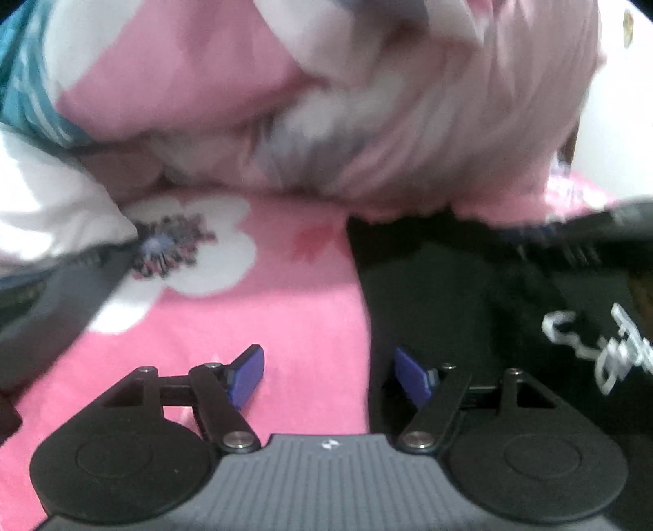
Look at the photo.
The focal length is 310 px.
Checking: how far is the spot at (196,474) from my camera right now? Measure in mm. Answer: Maybe 47 mm.
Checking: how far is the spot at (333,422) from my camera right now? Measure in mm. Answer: Maybe 132 mm.
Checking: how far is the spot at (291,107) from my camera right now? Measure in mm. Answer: Maybe 260 mm.
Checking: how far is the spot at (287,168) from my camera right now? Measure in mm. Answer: Maybe 313 mm.
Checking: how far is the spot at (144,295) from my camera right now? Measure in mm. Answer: Maybe 204 mm.
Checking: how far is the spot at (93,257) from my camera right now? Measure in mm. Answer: Maybe 202 mm.
